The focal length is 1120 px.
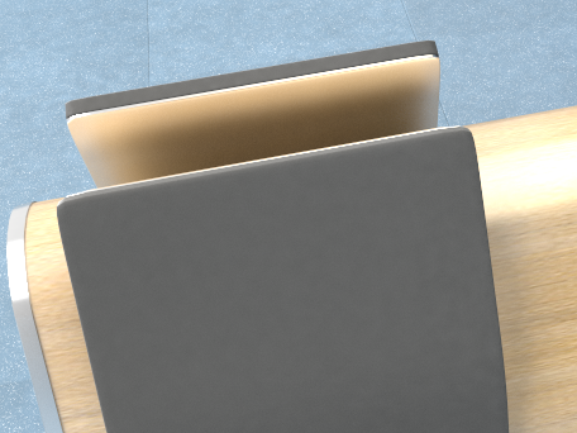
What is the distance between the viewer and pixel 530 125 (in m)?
1.47

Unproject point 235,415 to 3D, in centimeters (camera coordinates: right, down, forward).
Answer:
(-6, 24, 141)

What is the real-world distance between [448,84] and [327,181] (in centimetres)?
164

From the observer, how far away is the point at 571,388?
152 cm

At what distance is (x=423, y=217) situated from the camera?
4.40ft

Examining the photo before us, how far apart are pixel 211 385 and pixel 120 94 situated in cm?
39

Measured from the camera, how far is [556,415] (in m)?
1.53

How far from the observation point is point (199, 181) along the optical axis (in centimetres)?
131

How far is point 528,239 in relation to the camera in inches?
56.4

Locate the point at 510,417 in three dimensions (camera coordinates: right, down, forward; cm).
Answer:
(30, 27, 152)

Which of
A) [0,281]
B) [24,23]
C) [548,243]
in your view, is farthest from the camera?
[24,23]

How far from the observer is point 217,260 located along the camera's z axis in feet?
4.41

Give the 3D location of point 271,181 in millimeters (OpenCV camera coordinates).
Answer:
(-19, -41, 1317)

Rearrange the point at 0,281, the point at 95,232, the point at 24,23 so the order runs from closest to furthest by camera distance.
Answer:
the point at 95,232, the point at 0,281, the point at 24,23

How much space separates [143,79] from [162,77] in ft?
0.17

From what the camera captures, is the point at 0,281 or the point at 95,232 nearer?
the point at 95,232

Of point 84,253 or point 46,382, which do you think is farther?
point 46,382

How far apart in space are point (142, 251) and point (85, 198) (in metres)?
0.09

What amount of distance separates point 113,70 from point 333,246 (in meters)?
1.93

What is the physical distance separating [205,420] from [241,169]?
0.32 metres

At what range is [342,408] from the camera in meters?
1.42

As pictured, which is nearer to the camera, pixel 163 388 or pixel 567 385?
pixel 163 388

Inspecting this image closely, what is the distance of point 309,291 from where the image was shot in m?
1.36
